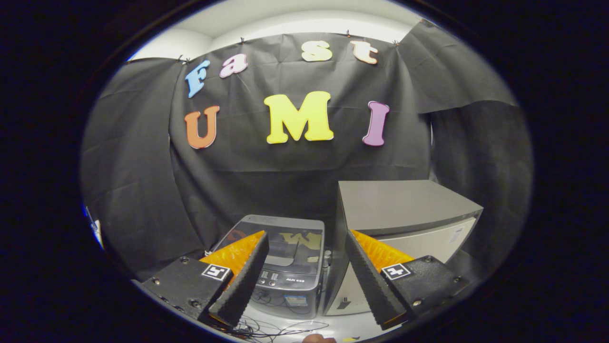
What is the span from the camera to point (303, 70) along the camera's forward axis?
0.586m

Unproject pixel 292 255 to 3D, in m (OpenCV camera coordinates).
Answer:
(-0.052, 0.303, 0.428)

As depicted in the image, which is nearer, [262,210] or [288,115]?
[288,115]

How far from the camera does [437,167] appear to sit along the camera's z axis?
2.032 ft

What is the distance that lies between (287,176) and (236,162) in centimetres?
29.2

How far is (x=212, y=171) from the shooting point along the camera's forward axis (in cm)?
76.3

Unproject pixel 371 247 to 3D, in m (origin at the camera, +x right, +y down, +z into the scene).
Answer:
(0.054, 0.073, 0.110)

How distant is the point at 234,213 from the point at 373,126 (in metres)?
0.944

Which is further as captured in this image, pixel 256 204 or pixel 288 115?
pixel 256 204

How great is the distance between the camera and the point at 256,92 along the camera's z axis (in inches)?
24.64

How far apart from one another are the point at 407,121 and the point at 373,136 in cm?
23.5

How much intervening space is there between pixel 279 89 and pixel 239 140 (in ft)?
1.163

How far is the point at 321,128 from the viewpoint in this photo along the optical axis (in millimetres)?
669

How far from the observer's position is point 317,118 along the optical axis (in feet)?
2.152

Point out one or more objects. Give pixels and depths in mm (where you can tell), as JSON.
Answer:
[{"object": "washer", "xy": [288, 271], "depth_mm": 360}, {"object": "grey cabinet", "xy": [404, 209]}]

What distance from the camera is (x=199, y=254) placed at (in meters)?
0.822

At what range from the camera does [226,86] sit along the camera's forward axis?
2.016 ft
